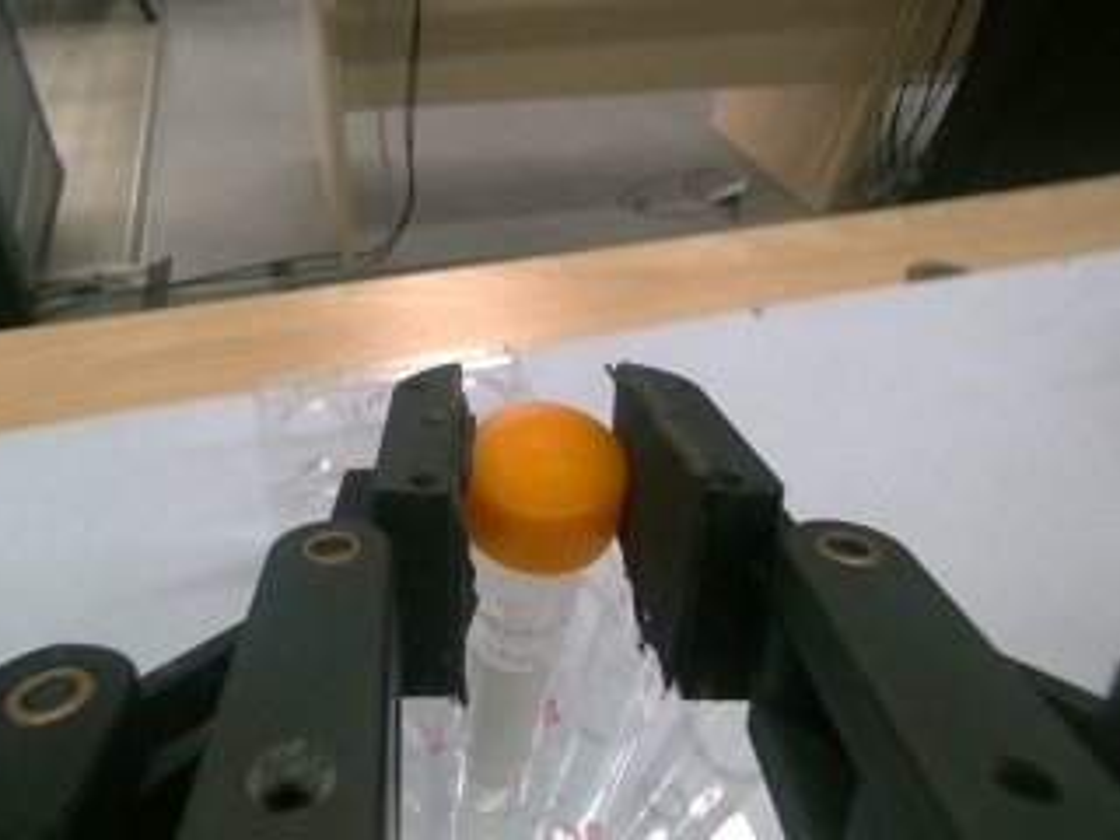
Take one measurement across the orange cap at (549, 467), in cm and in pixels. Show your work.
Real size ≈ 2.4 cm
Endpoints: (532, 573), (559, 407)
Apparent size = √((559 − 532)² + (573 − 407)²) = 168 px
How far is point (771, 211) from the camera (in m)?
1.85
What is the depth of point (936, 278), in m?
0.44
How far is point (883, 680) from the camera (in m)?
0.06
